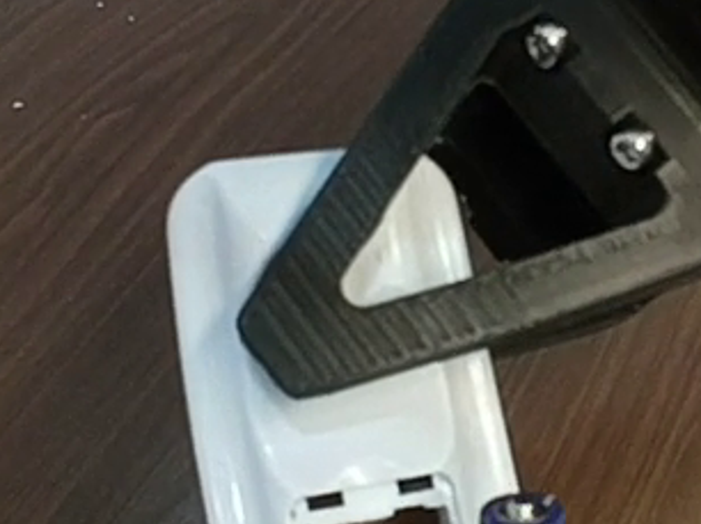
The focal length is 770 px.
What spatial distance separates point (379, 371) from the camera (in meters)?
0.105

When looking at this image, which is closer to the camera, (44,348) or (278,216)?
(278,216)

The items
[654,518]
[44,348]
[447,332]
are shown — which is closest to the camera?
[447,332]

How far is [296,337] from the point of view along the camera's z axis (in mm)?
105

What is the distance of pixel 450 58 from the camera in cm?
11.1

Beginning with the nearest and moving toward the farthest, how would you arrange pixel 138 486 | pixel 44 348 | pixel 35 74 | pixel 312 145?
pixel 138 486 < pixel 44 348 < pixel 312 145 < pixel 35 74

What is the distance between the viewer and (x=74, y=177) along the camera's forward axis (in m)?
0.433

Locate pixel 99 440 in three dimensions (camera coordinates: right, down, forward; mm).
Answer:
(-115, 80, 334)

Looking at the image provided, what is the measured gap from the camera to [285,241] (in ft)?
0.379

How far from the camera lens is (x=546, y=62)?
11.2cm

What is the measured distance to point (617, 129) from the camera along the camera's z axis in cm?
10.9

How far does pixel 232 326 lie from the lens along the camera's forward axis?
112mm

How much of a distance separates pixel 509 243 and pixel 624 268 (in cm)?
4.3

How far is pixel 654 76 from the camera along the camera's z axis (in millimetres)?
108

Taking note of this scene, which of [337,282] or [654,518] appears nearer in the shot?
[337,282]

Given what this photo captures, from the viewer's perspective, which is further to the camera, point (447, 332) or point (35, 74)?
point (35, 74)

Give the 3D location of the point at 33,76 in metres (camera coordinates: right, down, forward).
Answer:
(-0.221, -0.121, 0.491)

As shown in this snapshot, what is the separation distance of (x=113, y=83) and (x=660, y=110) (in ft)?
1.428

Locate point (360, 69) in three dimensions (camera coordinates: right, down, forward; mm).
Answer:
(5, -121, 480)

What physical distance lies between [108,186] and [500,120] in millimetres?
335

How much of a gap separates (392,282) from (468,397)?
0.067 feet

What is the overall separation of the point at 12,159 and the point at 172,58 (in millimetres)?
125

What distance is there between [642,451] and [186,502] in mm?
200
